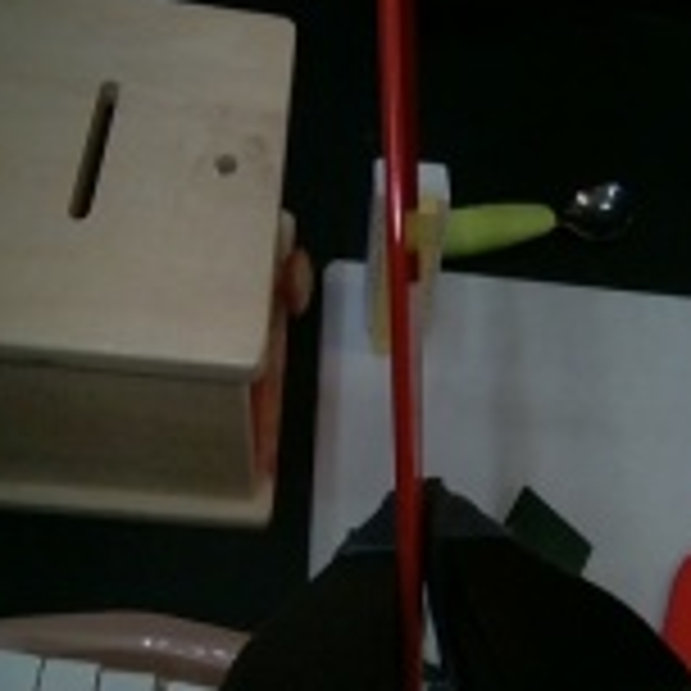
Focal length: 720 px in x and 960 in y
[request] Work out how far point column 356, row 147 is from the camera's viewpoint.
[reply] 46 cm
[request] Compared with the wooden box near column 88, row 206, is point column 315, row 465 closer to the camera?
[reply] No
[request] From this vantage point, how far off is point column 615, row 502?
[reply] 36 cm
